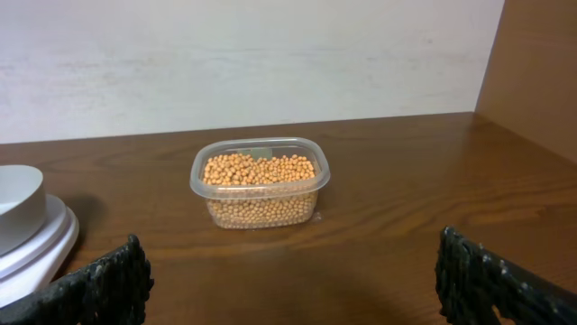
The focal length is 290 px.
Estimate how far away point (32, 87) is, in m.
0.519
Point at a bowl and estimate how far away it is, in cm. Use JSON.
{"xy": [22, 195], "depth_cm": 27.8}
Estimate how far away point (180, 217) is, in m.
0.378
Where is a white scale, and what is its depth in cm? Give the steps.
Location: (31, 263)
Opposite edges: (19, 245), (55, 273)
Size in pixels = sqrt((55 - 19)^2 + (273 - 245)^2) = 46 px
True size ≈ 4.2 cm
Depth = focal length * true size / size in pixels = 290 * 4.2 / 46 = 26.5 cm
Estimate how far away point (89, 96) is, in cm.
54.3
